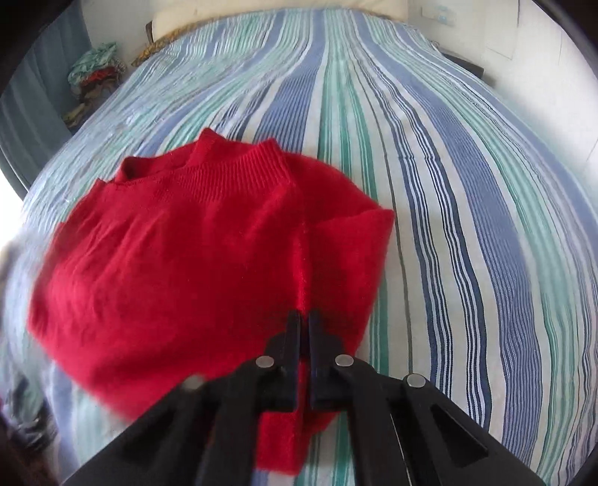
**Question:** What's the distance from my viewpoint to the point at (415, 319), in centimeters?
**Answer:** 12.4 cm

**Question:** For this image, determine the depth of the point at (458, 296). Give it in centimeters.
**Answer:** 12.6 cm

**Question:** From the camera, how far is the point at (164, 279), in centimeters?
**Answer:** 12.9 cm

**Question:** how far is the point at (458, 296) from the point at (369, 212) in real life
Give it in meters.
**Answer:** 0.083 m

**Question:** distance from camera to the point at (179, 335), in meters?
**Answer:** 0.111 m

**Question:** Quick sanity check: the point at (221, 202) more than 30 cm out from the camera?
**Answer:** no

